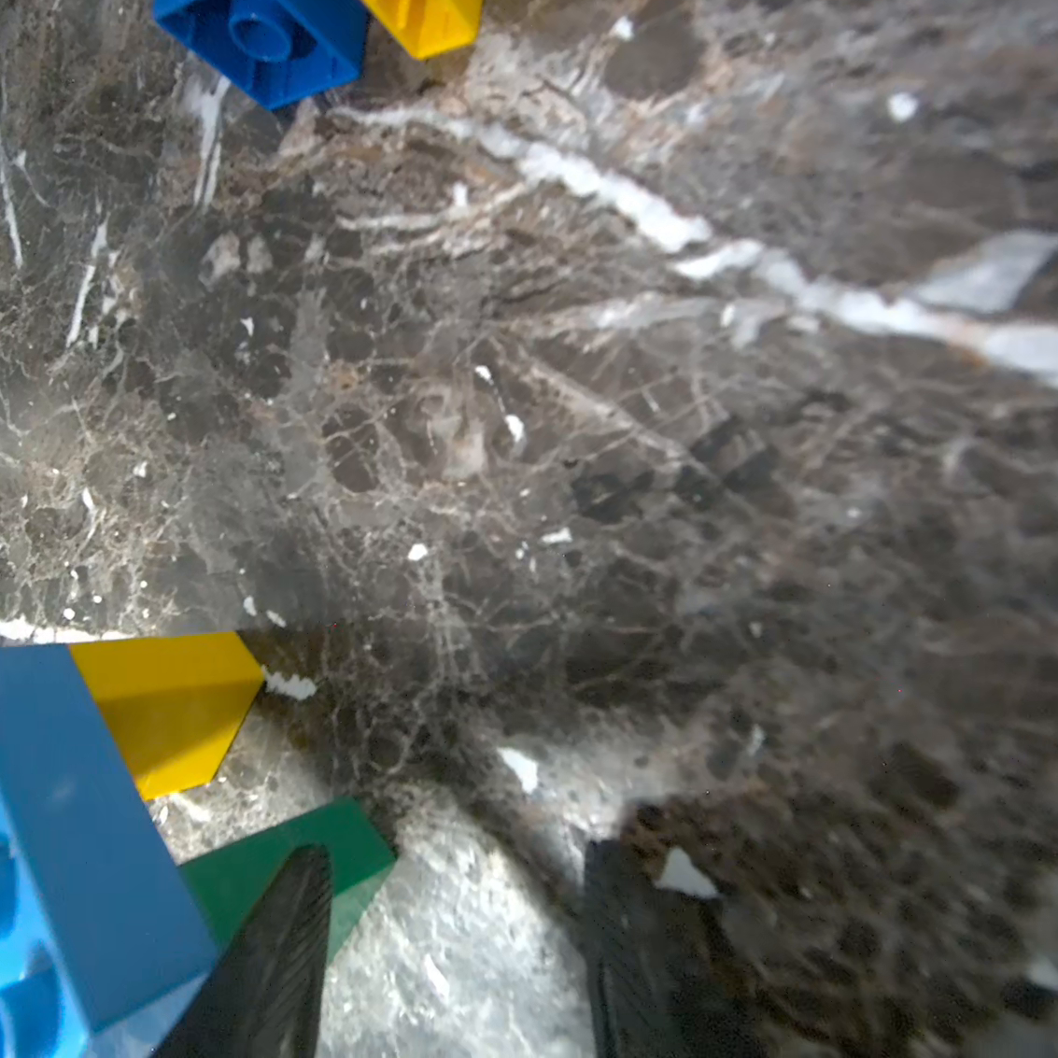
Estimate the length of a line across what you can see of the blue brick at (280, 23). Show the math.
Physical size ≈ 4.4 cm
Edge pixels: (159, 23), (367, 23)
Apparent size = 367 − 159 = 208 px
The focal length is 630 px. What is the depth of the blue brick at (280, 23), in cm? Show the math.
Depth = focal length × physical size ÷ apparent size = 630 × 4.4 ÷ 208 = 13.3 cm
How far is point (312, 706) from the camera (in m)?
0.135
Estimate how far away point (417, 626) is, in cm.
12.1
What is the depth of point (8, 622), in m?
0.218
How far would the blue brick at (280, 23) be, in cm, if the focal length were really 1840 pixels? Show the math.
Depth = focal length × physical size ÷ apparent size = 1840 × 4.4 ÷ 208 = 38.9 cm
